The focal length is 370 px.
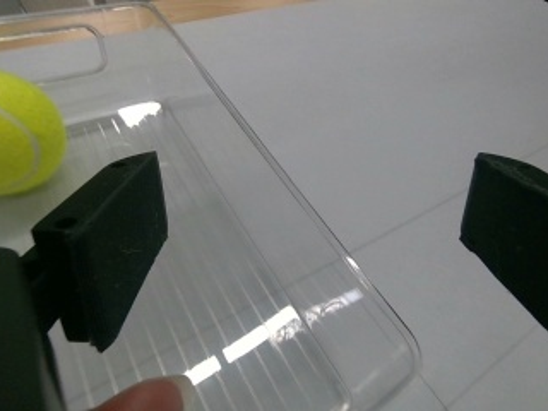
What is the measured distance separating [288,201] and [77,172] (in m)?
0.136

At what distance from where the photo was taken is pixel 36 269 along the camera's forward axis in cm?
7.1

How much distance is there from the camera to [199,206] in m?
0.233

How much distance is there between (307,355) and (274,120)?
0.594ft

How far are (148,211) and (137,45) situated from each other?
1.005 feet

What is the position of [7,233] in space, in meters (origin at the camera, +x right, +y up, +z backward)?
(-0.146, -0.016, -0.209)

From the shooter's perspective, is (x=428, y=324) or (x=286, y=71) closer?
(x=428, y=324)

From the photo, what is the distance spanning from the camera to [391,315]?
19.5 cm

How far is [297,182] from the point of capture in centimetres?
25.4

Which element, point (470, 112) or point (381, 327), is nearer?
point (381, 327)

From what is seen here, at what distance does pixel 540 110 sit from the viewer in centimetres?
34.7

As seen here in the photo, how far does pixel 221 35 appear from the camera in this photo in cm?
37.2

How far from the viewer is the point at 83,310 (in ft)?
0.233

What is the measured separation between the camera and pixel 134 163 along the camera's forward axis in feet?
0.304

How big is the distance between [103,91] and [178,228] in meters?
0.149

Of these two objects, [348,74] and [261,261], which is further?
[348,74]

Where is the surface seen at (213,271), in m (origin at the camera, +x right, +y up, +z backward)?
(-0.033, -0.036, -0.205)

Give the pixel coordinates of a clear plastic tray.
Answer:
[271,196]
